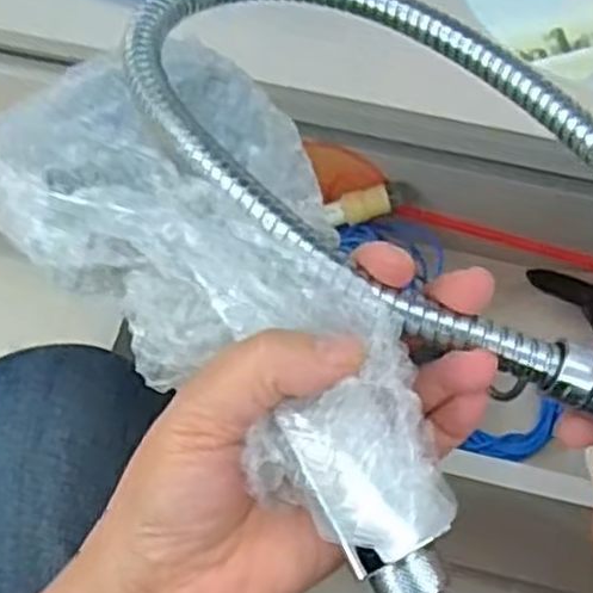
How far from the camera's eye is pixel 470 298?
0.861 feet

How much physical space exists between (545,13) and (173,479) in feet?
1.679

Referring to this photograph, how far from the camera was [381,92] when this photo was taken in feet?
2.427

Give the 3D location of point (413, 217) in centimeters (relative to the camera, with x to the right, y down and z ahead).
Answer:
(10.4, -6.8, 78.8)

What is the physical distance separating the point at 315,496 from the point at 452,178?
1.875 feet

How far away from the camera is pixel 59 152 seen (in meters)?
0.296

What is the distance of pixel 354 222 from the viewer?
2.569 ft

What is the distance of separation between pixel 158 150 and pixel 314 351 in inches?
3.61

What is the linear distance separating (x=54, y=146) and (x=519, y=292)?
0.581 m

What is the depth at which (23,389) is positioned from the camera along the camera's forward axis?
376mm

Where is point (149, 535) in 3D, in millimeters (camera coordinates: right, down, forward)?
(-44, 72, 259)

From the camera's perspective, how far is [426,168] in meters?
0.775

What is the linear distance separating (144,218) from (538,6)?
18.38 inches

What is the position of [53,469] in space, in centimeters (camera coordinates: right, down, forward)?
(-9.9, 7.2, 36.0)

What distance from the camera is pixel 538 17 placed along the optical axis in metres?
0.643

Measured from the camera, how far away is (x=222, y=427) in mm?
250

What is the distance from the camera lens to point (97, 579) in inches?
10.48
